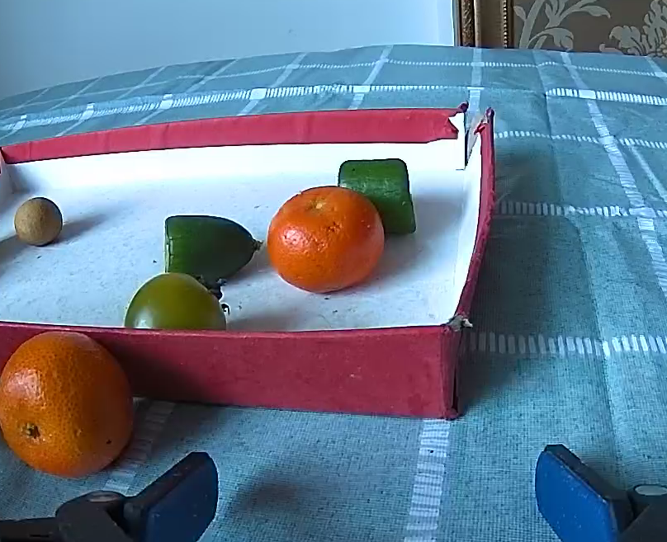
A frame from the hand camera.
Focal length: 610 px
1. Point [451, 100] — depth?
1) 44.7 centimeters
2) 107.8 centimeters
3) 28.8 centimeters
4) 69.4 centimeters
1)
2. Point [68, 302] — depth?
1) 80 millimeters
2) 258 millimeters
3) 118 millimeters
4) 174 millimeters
2)
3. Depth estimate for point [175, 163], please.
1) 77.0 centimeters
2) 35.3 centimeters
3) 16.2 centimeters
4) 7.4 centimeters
2)
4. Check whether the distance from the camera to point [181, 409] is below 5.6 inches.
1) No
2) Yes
1)
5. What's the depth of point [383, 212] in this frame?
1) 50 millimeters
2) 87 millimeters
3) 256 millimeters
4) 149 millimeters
3)
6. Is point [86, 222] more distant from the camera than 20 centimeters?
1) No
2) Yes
2)
